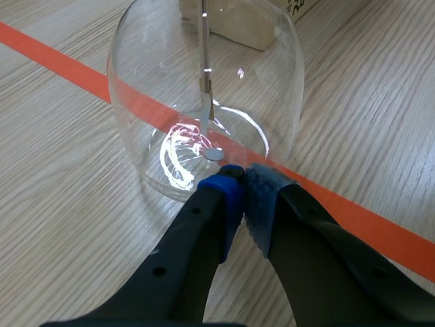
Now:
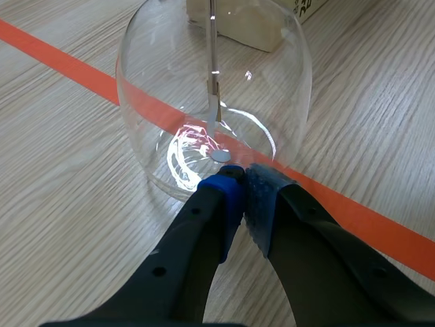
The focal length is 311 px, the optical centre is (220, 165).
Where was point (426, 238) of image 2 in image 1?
[418, 235]
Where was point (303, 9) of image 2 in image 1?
[296, 7]
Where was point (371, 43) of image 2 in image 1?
[364, 42]
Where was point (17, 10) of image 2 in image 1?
[7, 7]
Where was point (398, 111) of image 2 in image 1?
[390, 109]
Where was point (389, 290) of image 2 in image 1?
on the gripper
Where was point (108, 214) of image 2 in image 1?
[100, 213]
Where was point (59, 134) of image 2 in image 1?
[50, 133]
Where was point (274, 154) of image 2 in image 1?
[267, 152]
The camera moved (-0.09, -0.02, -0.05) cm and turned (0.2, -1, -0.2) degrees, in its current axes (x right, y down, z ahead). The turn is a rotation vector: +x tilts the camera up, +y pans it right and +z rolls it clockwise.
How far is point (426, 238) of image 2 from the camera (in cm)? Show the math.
Same point in image 1: (418, 235)
Lens distortion: small
Corrected for the turn = (418, 235) rotated by (-0.2, 1, 0.2) degrees = (426, 238)
Disparity in x = 426 − 426 = 0 px, too small to triangulate
Depth by eye ≈ 15.7 cm
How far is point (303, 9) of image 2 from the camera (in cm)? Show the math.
Same point in image 1: (296, 7)
Lens distortion: small
Corrected for the turn = (296, 7) rotated by (-0.2, 1, 0.2) degrees = (302, 8)
Disparity in x = 302 − 303 = -1 px, too small to triangulate
Depth by eye ≈ 25.9 cm
